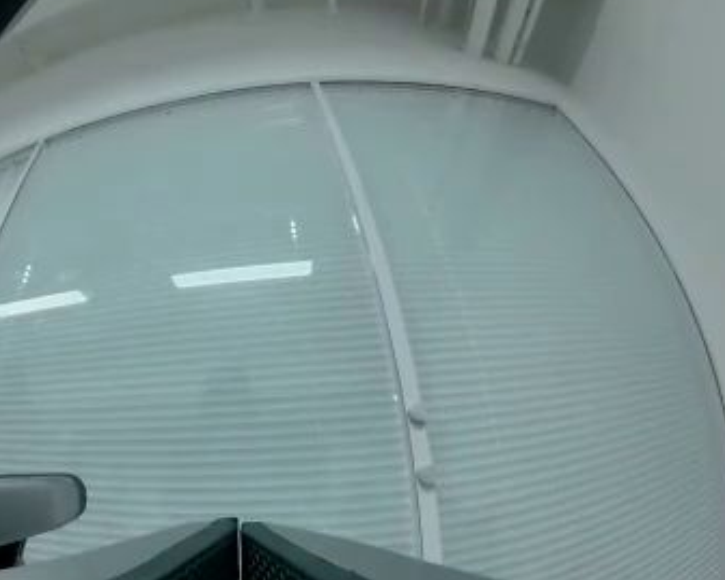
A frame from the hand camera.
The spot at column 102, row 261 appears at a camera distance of 60.8 centimeters.
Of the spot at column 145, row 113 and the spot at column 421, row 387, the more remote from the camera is the spot at column 145, row 113.
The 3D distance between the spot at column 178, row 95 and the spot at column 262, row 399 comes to 114.9 centimeters.
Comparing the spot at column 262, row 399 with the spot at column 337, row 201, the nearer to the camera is the spot at column 262, row 399.
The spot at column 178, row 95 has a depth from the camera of 101.8 centimeters.
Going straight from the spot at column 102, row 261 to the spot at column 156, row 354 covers 30.7 centimeters.
